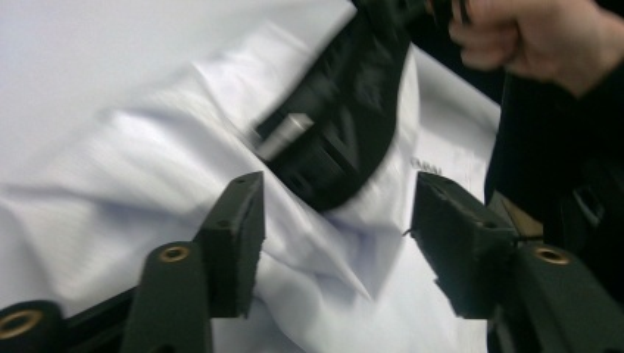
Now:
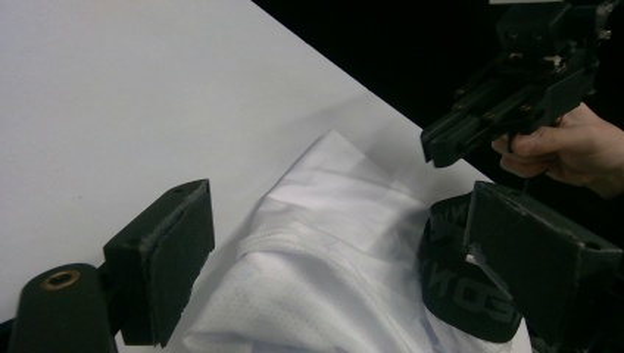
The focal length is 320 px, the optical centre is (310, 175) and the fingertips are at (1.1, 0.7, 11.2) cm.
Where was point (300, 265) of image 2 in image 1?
[177, 128]
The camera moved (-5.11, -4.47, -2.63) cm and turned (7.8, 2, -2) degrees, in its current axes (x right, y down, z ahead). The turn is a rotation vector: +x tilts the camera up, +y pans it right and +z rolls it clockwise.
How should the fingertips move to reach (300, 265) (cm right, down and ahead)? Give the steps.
In image 1: (177, 128)
Lens distortion: small
Without the rotation = (177, 128) rotated by (-7.8, -2, 2) degrees = (166, 167)
Parallax in x = 166 - 300 = -134 px
Pixels from centre = 166 - 310 = -144 px
Depth = (focal length * move right - pixels from centre * move ahead) / parallax = (320 * (-5.11) - (-144) * (-2.63)) / (-134) = (-1635.2 - 378.72) / (-134) = -2013.92 / (-134) = 15.0 cm
Right of the camera = (x - centre x) * depth / focal length = (300 - 310) * 15.0 / 320 = -0.5 cm
Down from the camera = (y - centre y) * depth / focal length = (265 - 175) * 15.0 / 320 = 4.2 cm
From the fingertips = (right, down, depth) - fingertips = (-0.5, 4.2, 15.0) - (1.1, 0.7, 11.2) = (-1.6, 3.5, 3.8) cm
Between the fingers? no
